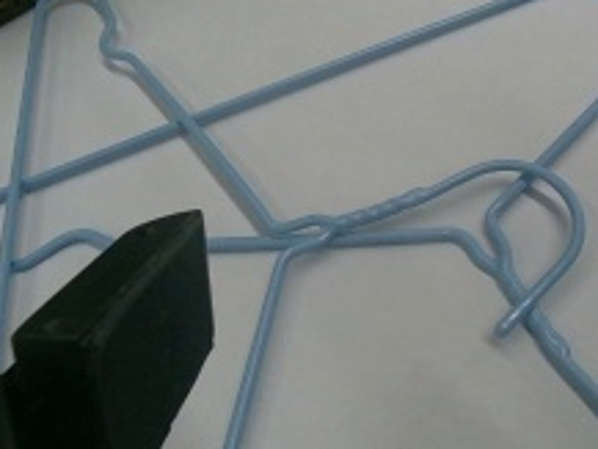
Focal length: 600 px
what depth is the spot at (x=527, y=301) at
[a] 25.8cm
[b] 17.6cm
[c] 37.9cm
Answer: b
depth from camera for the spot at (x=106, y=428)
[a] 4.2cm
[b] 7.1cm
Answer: b
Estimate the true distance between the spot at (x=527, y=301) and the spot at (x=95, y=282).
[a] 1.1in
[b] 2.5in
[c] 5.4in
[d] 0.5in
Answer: c
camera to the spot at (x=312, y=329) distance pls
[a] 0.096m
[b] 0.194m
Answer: b
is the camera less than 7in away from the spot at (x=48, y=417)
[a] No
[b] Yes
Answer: b
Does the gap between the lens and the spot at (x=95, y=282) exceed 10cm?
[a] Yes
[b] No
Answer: b
